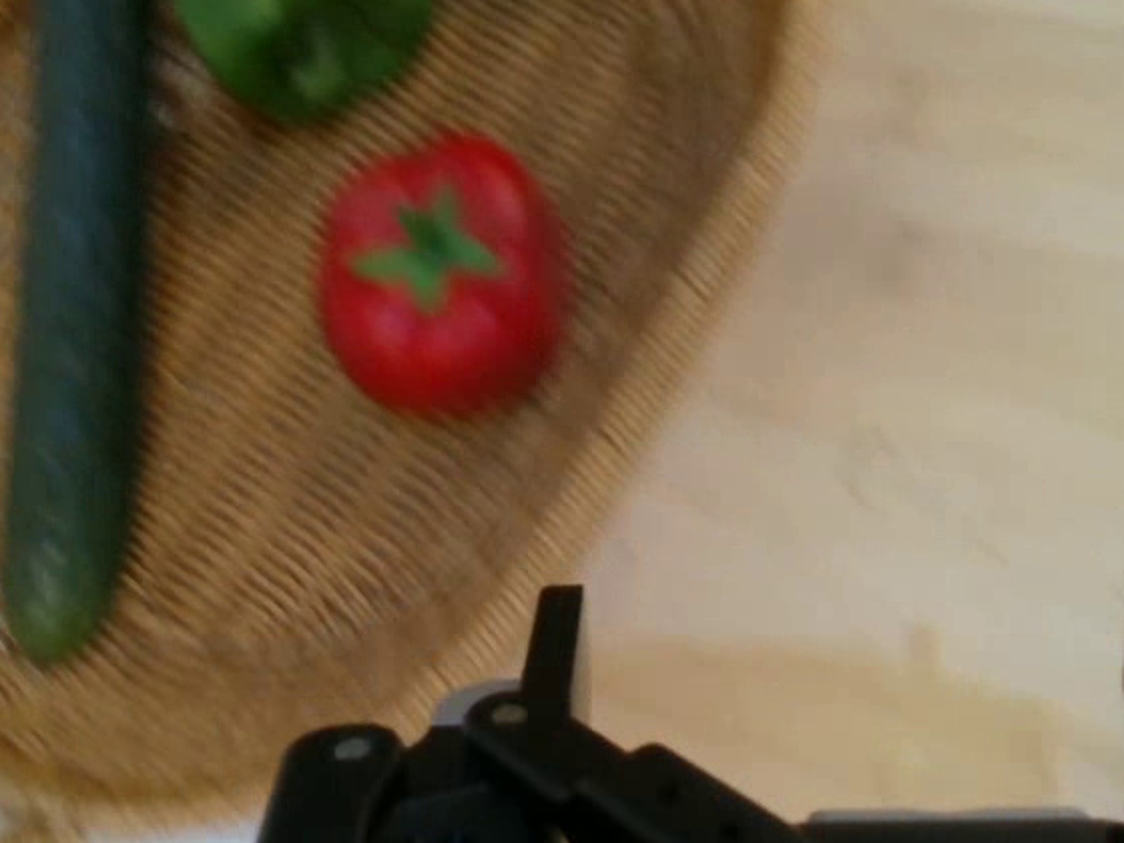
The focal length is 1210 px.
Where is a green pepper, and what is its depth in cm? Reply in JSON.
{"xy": [294, 9], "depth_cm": 36.2}
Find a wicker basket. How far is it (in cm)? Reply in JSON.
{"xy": [384, 528], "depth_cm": 36.9}
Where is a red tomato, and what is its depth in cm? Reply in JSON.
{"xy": [442, 273], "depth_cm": 33.4}
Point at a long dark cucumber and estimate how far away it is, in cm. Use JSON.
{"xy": [75, 330], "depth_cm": 36.7}
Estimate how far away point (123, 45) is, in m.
0.376
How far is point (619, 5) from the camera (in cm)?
37.7
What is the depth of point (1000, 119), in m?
0.366
